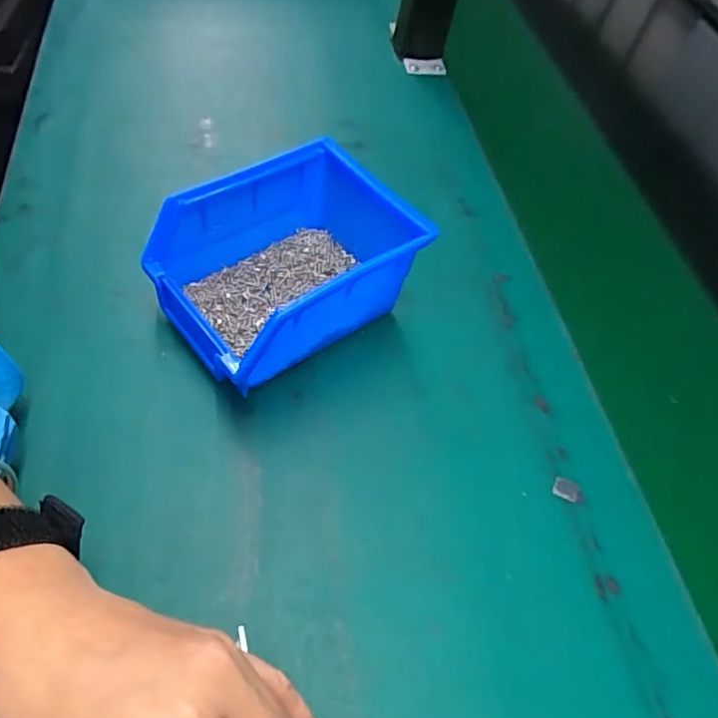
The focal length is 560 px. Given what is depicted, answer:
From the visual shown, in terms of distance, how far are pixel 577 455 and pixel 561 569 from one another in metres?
0.072

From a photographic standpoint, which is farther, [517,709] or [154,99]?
[154,99]

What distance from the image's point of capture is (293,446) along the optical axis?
12.77 inches

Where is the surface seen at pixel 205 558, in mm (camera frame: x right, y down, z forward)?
(-77, 101, 273)

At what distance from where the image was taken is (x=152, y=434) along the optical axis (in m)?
0.306

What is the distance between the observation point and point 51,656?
163mm

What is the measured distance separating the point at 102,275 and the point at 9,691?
0.272 meters

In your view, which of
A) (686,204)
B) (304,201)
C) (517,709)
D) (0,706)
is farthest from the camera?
(686,204)

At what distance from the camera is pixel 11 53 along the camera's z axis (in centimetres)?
55.2

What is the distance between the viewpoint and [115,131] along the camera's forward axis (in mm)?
454

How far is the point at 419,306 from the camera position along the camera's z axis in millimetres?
403

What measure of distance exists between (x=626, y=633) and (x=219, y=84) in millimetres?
524

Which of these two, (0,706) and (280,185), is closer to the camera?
(0,706)

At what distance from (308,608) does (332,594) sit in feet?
0.046

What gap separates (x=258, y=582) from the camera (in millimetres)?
271

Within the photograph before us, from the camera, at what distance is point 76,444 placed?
28.8 centimetres

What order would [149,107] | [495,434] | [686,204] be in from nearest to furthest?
[495,434]
[149,107]
[686,204]

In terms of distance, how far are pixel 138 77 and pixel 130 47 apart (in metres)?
0.053

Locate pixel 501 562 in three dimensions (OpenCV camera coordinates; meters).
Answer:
(0.075, 0.109, 0.304)

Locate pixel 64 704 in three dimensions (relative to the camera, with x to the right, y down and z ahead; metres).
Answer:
(-0.086, 0.101, 0.152)

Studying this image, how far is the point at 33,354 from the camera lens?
1.083 ft

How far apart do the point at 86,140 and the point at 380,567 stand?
0.391 meters

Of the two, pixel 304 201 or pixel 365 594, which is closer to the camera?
pixel 365 594
